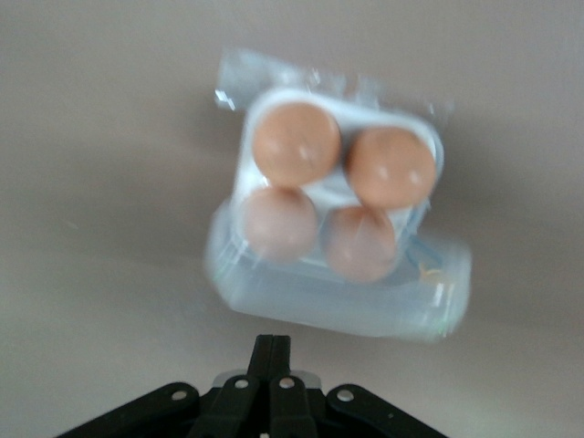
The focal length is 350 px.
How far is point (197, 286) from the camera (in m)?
0.26
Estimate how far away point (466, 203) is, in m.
0.23
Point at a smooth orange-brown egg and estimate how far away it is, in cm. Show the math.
Location: (280, 219)
Opposite edges: (243, 224), (318, 224)
Apparent size = 318 - 243 = 75 px
Real size ≈ 4.1 cm
Distance from the camera = focal length · real size / apparent size = 350 · 4.1 / 75 = 19.1 cm
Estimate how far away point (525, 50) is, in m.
0.18
